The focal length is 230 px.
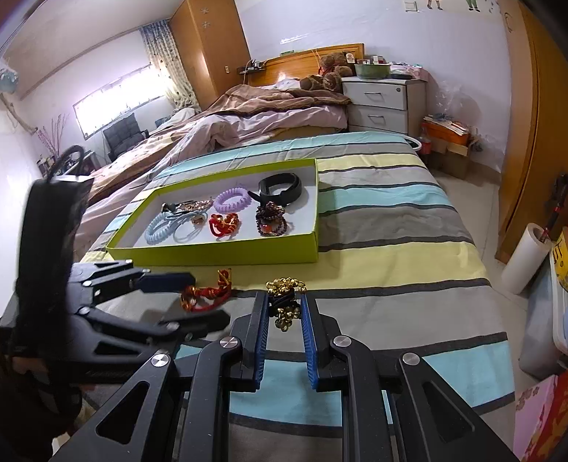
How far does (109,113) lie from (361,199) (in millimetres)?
3223

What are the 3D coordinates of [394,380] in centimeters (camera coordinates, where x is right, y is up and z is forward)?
(3.9, -5.2, 6.0)

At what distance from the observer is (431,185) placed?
24.4 cm

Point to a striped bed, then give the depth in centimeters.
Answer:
(376, 223), 21.4 centimeters

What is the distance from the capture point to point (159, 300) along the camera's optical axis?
0.20 metres

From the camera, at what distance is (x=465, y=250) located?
0.528 feet

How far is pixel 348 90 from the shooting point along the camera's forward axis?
3.572 feet

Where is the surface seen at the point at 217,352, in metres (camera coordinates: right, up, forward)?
(-0.024, -0.044, 0.071)

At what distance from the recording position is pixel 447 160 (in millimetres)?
1077

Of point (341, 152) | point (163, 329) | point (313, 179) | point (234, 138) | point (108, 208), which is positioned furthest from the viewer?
point (234, 138)

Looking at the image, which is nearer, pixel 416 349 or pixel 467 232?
pixel 416 349

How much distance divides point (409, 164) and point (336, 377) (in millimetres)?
321

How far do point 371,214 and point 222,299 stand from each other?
0.555 ft

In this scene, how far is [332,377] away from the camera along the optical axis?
0.210ft

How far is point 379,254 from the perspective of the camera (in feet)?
0.61

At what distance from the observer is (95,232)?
59.6 centimetres

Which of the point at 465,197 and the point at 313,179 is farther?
the point at 465,197

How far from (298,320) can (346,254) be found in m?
0.07
